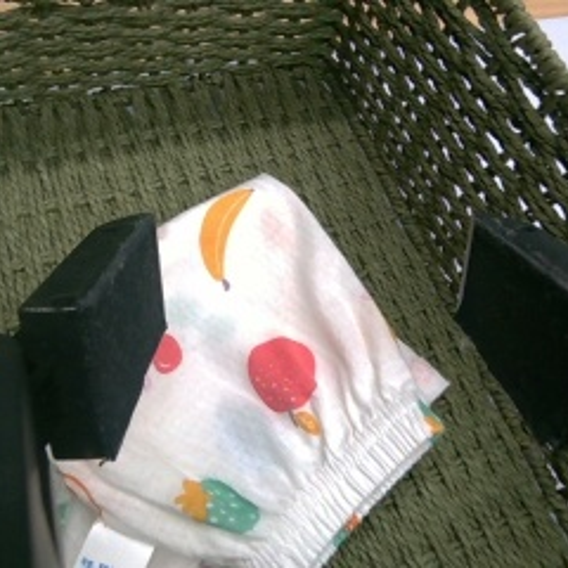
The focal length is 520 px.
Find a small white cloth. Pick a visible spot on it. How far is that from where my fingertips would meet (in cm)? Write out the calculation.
Where the fingertips would meet: pixel (309, 262), depth ≈ 10.8 cm
Small white cloth: pixel (282, 382), depth ≈ 19.9 cm
Forward = object depth − fingertip depth = 19.9 − 10.8 = 9.1 cm
Right of the fingertips ≈ -0.6 cm
Down from the fingertips ≈ 4.2 cm
Straight-line distance = √(forward² + right² + down²) = √(9.1² + (-0.6)² + 4.2²) = 10.0 cm
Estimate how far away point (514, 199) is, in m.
0.199
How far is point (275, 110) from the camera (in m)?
0.287
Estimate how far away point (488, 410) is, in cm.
23.4
